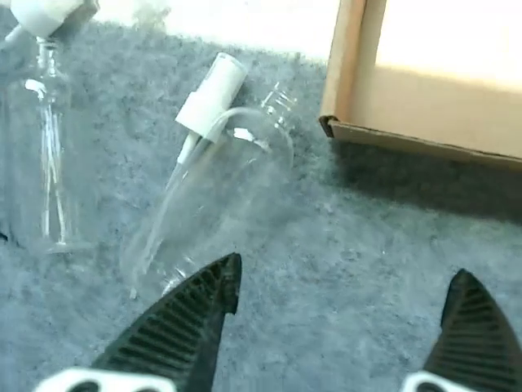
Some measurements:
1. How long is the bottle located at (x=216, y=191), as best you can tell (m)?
0.135 metres
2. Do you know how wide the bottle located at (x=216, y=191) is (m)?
0.049 metres
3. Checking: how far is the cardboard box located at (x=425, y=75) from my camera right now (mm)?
170 millimetres
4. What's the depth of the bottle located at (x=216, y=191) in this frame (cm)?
19.5 centimetres
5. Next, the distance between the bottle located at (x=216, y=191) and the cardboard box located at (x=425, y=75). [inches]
4.6 inches
